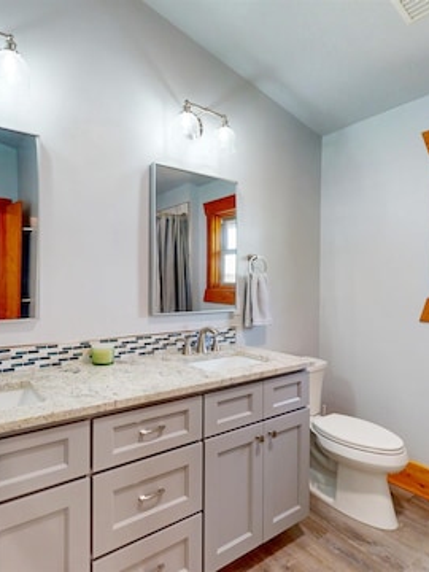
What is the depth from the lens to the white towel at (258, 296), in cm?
232.4
